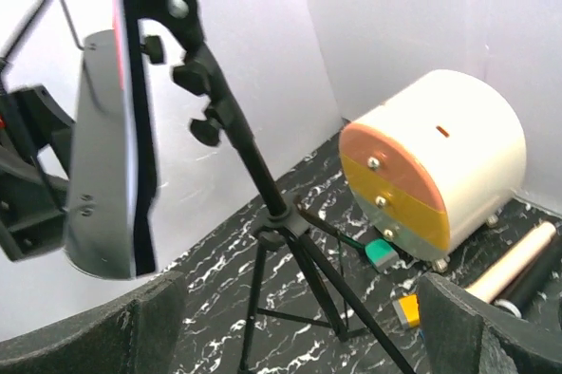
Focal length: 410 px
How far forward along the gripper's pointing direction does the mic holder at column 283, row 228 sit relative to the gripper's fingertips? Estimated 19.5 cm.
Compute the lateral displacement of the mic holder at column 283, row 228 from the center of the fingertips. 2.9 cm to the left to line up with the mic holder at column 283, row 228.
